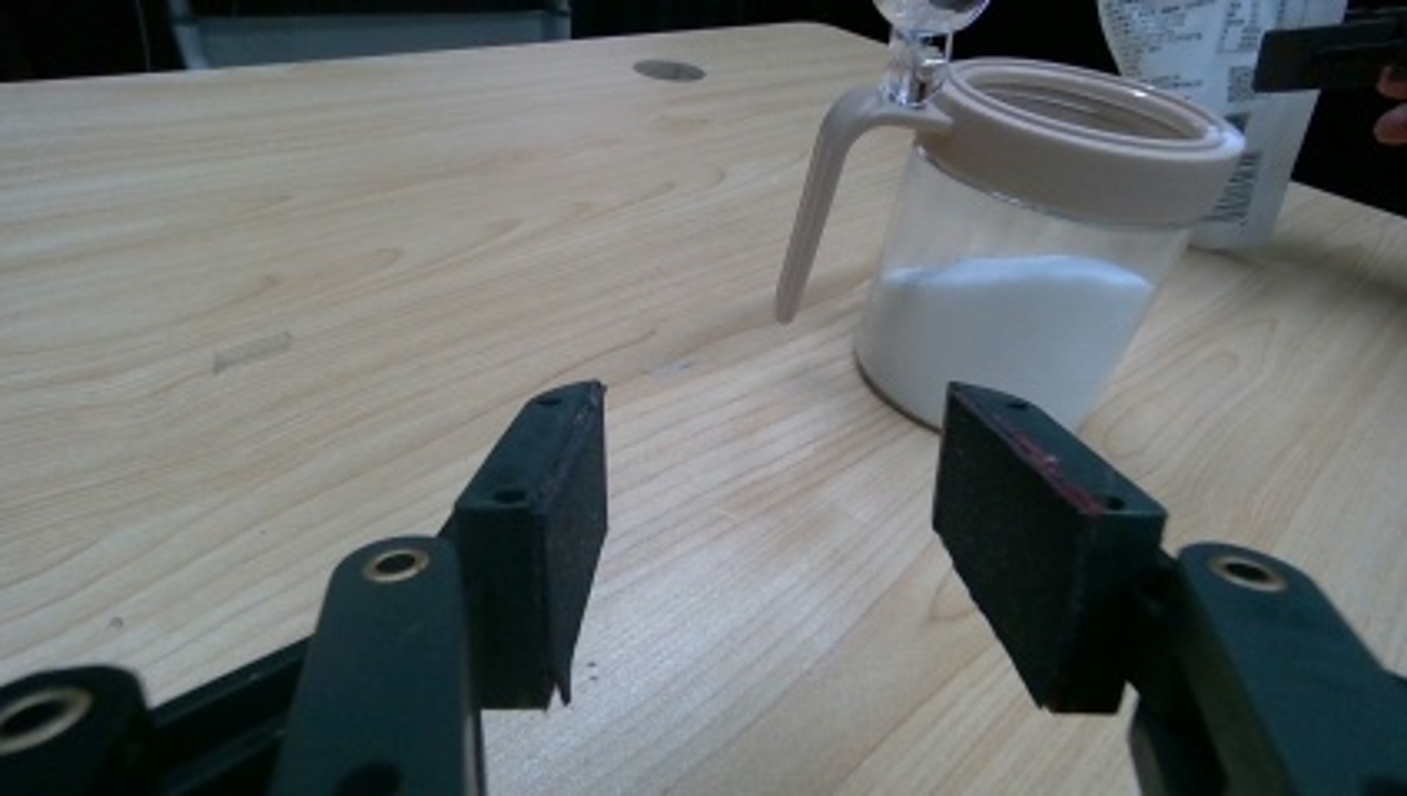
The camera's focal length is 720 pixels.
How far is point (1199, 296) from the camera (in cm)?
31.5
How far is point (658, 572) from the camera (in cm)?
16.8
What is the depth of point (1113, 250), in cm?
17.7
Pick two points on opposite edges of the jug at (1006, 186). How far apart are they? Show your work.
Real size ≈ 11.3 cm
Edge pixels: (897, 405), (1066, 67)
Size in pixels = √((1066 - 897)² + (405 - 67)²) = 378 px
